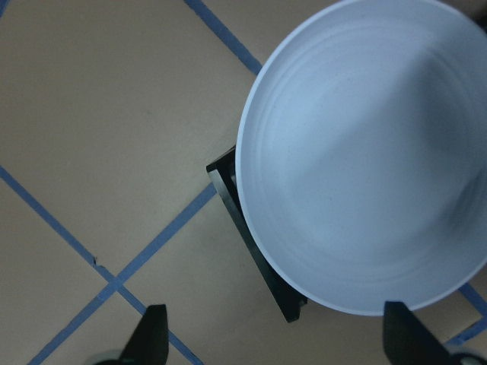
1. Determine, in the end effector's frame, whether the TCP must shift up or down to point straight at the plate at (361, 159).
up
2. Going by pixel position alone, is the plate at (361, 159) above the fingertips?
yes
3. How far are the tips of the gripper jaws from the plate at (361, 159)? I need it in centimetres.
about 13.3 cm
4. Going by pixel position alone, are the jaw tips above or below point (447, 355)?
above
